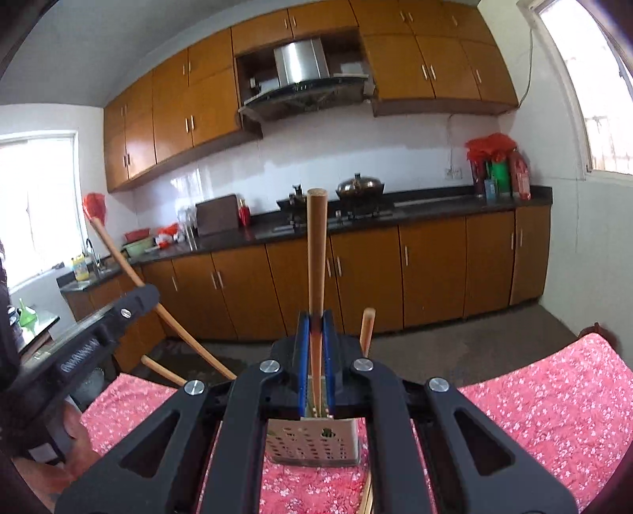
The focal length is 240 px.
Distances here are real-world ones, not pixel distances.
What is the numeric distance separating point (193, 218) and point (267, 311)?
3.700 ft

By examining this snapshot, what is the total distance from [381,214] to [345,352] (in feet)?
4.500

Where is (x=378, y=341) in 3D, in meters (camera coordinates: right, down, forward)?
(0.396, 0.535, 1.460)

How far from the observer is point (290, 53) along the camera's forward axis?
1.247 m

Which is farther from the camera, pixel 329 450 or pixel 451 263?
pixel 451 263

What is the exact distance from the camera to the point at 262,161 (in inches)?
71.78

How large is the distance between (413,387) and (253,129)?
1.885m

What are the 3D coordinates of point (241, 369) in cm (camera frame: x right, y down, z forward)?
(-47.7, 72.5, 140.0)

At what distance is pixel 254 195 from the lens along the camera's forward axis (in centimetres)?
190.9

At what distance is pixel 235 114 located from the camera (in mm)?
1380

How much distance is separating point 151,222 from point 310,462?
2.648 m

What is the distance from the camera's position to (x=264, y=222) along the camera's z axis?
186.8cm

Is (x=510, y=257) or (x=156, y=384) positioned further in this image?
(x=510, y=257)

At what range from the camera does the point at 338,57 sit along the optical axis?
148.1 centimetres

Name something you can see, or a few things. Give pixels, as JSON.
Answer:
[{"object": "loose chopstick", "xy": [366, 498]}, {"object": "red floral cloth", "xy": [546, 403]}]

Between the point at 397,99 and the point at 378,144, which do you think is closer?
the point at 397,99

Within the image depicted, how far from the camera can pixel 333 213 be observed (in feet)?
4.967

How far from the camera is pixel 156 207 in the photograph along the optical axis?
82.29 inches
